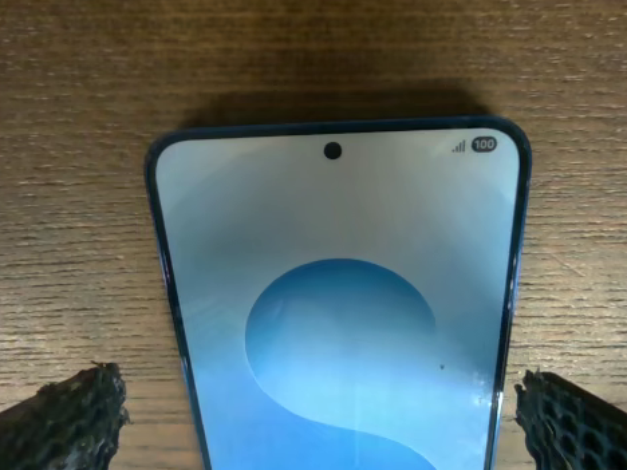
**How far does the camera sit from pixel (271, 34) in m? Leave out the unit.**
0.086

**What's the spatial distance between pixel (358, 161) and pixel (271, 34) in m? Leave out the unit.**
0.030

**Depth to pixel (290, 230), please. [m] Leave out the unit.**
0.091

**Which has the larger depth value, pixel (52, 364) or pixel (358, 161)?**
pixel (52, 364)

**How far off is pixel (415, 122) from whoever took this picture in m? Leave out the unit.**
0.084

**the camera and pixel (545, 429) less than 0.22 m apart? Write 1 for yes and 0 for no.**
1

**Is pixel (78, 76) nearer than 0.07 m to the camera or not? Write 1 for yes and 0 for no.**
0

